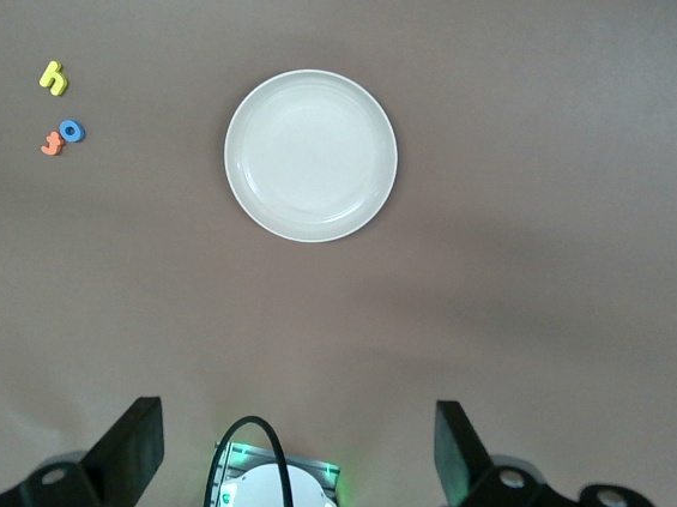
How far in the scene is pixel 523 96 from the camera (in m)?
0.52

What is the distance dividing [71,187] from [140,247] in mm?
111

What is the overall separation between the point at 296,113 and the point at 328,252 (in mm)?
177

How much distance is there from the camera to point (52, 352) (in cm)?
65.7

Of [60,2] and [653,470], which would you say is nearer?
[60,2]

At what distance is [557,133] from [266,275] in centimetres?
39.5

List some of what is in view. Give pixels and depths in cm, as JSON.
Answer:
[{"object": "beige plate", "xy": [310, 157], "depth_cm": 54.9}]

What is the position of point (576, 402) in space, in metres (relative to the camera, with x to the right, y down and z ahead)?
(0.342, 0.213, 0.669)

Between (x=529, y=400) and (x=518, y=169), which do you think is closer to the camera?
(x=518, y=169)

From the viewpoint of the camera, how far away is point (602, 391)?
2.170 feet

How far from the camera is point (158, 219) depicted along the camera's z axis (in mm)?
585

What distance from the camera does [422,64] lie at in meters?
0.51

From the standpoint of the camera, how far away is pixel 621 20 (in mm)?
494

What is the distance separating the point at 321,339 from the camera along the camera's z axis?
641mm

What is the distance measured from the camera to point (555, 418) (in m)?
0.68

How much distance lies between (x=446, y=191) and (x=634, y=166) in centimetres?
22.5

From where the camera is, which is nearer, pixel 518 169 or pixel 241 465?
pixel 518 169

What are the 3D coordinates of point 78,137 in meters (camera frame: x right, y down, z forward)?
(-0.311, -0.139, 0.544)
